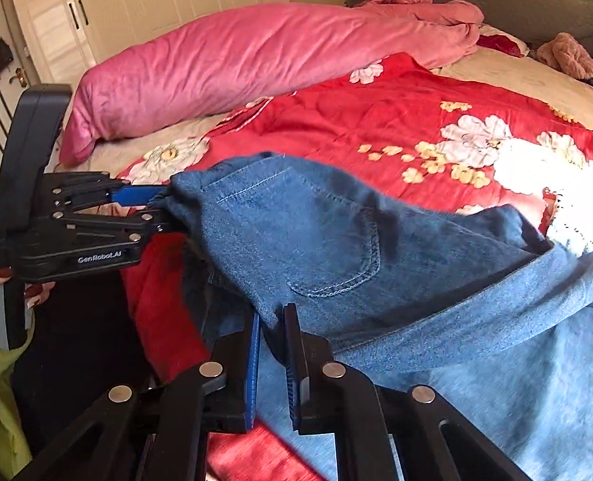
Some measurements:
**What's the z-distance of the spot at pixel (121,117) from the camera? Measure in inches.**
17.5in.

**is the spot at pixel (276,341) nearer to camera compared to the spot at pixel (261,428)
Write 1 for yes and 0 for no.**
1

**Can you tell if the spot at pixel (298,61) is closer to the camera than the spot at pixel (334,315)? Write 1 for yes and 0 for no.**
0

